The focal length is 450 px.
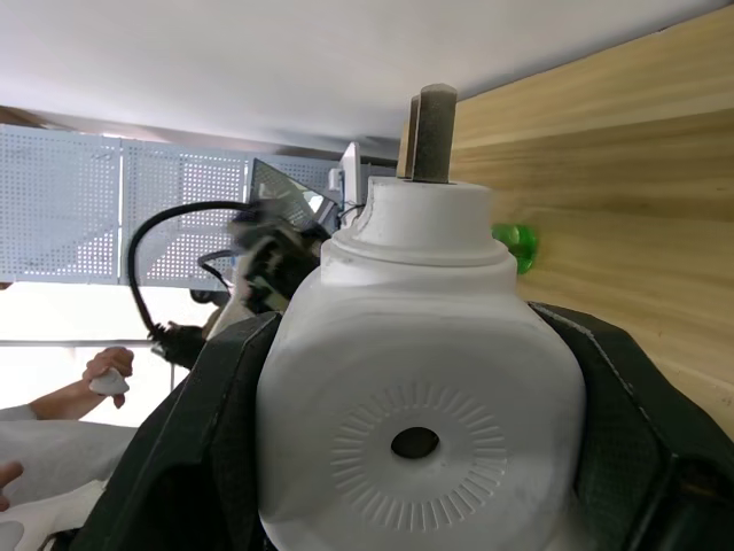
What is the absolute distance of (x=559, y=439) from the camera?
0.235 feet

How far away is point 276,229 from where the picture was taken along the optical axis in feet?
0.807

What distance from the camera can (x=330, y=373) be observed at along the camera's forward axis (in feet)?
0.222

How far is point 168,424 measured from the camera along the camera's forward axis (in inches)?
2.36

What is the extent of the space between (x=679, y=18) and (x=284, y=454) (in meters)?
0.390

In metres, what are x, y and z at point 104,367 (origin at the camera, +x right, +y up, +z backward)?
(-0.519, -0.174, -0.869)

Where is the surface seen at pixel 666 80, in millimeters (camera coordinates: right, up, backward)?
(206, 137, -302)

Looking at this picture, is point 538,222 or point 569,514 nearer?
point 569,514

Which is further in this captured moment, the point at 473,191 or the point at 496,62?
the point at 496,62

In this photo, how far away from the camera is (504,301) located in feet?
0.244

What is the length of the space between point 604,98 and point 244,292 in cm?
31.8

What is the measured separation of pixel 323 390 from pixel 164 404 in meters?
0.023

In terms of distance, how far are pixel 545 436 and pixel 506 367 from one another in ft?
0.046

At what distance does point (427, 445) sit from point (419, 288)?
27 millimetres

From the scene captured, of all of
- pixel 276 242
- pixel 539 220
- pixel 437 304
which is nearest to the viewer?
pixel 437 304

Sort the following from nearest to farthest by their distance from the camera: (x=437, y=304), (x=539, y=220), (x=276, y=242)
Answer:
(x=437, y=304)
(x=276, y=242)
(x=539, y=220)

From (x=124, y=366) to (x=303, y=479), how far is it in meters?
0.949

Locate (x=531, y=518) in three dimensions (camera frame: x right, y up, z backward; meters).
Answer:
(0.028, -0.041, -0.075)

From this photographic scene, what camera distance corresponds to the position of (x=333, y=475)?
0.241 ft

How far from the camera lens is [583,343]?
7.5 cm

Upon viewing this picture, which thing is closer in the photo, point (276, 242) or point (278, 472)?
point (278, 472)

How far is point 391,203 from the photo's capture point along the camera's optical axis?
2.88 inches

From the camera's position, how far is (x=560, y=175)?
15.65 inches
